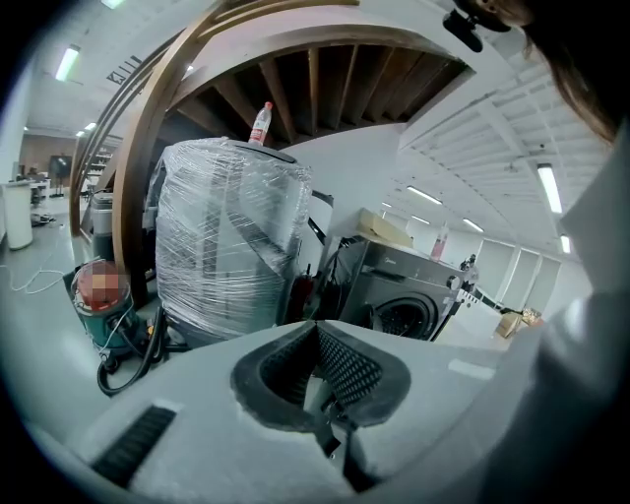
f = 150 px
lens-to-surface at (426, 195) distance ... 331cm
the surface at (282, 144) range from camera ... 156cm
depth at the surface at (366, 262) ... 55cm
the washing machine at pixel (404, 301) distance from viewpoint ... 57cm
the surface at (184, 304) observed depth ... 52cm
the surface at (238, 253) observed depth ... 50cm
